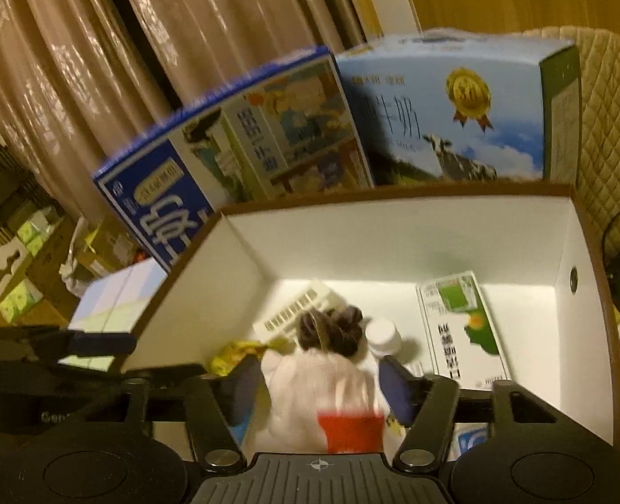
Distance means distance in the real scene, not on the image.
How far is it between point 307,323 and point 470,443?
16.2 cm

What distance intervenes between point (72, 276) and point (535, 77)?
133.1 cm

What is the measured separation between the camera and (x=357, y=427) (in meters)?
0.21

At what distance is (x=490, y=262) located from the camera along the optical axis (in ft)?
0.89

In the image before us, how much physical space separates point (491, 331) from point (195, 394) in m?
0.23

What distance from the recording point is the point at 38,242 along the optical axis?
1113 millimetres

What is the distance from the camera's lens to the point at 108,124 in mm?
1267

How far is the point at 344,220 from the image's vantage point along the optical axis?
0.30 meters

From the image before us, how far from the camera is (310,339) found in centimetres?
26.4

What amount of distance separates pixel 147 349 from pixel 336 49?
3.732ft

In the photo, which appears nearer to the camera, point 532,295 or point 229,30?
point 532,295

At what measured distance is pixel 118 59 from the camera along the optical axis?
1.06 meters

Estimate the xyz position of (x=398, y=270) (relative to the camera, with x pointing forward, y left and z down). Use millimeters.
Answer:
(324, -88, 17)

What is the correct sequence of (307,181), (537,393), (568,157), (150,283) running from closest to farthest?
1. (537,393)
2. (568,157)
3. (307,181)
4. (150,283)

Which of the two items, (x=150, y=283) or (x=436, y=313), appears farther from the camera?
(x=150, y=283)

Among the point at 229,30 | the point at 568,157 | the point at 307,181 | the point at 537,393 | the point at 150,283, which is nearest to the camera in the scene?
the point at 537,393

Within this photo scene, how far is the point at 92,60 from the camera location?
3.425 ft

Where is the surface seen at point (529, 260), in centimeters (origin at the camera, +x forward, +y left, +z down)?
(24.8, -19.3, 0.3)

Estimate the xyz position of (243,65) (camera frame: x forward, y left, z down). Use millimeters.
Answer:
(1125, 258, -725)

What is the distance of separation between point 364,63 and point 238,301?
0.31m

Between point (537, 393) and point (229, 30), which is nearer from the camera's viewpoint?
point (537, 393)

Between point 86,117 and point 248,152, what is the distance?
144.6 cm

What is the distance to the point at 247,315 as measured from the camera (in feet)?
1.26
